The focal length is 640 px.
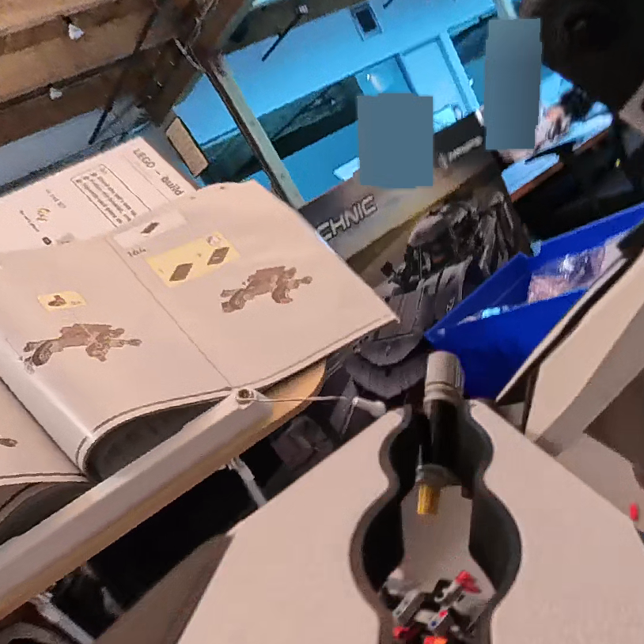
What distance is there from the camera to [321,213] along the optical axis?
2.061 ft

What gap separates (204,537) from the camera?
121.4 centimetres

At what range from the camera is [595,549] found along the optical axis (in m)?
0.081

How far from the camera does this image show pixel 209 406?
42.8 centimetres

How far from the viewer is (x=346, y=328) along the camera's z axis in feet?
1.545

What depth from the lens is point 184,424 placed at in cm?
42.1

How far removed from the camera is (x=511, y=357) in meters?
0.593
